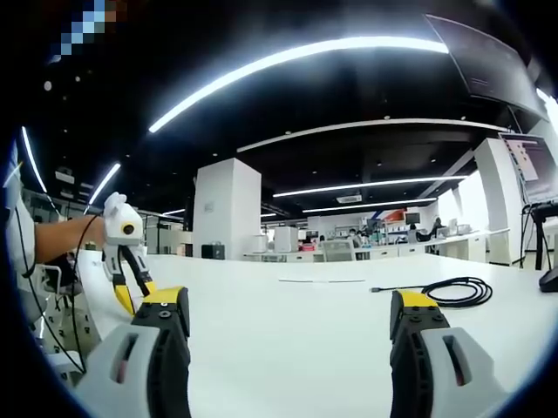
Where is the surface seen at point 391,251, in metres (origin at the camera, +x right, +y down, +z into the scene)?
(1.351, 0.515, 2.107)

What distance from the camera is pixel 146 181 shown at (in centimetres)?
405.9

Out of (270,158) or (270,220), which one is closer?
(270,158)

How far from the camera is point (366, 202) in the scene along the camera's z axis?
5526 mm

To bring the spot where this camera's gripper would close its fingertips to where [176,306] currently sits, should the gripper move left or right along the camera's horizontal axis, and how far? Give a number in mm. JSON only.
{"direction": "left", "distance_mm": 69}

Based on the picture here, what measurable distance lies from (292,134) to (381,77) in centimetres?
173.8

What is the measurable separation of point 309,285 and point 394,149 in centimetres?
400.9

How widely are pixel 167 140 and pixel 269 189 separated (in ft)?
10.95

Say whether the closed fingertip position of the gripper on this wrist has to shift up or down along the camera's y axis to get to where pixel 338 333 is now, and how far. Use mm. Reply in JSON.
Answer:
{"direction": "down", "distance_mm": 113}

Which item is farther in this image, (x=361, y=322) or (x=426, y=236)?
(x=426, y=236)

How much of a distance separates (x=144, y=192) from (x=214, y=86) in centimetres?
489.9

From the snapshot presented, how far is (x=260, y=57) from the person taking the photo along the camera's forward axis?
4.809 feet

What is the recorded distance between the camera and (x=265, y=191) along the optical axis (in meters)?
5.53

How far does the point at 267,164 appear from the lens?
164.21 inches

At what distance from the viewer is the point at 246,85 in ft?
6.66

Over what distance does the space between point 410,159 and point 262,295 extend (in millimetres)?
4743

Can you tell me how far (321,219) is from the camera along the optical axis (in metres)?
5.89

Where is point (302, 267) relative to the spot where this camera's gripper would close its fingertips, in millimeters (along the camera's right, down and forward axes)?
(66, 252, 852)

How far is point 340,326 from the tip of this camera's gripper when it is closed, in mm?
164

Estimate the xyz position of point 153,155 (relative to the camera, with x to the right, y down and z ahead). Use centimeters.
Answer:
(-297.7, -125.2, 310.6)

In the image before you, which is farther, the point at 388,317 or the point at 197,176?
the point at 197,176

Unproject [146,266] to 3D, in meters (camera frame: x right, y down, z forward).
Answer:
(-0.259, 0.100, 0.250)

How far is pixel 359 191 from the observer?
5.35 meters

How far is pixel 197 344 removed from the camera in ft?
0.54

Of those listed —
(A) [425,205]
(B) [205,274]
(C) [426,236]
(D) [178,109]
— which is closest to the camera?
(B) [205,274]

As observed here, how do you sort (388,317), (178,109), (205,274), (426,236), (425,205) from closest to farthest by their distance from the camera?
1. (388,317)
2. (205,274)
3. (178,109)
4. (426,236)
5. (425,205)

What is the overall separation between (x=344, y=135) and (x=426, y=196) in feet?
14.41
